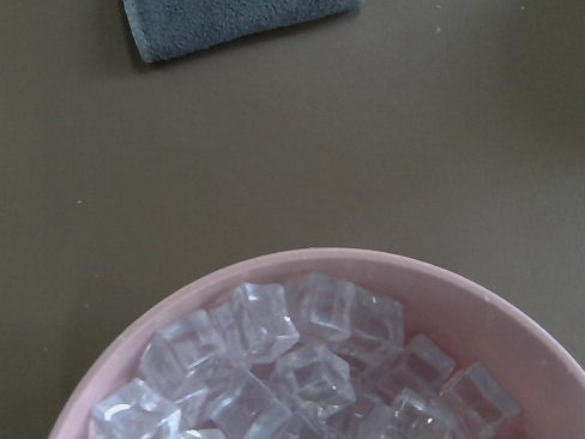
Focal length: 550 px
What's the distance from my viewpoint to pixel (295, 350)?
(a) 8.7 in
(b) 4.4 in
Answer: a
how far away is pixel (211, 194) from the camera in this shot
(a) 5.4 in
(b) 11.4 in
Answer: b
camera to pixel (462, 60) longer than camera to pixel (255, 365)?
(a) No
(b) Yes
Answer: b
Is pixel (459, 14) or is pixel (409, 422) the farther one from the camera?
(a) pixel (409, 422)
(b) pixel (459, 14)
Answer: b
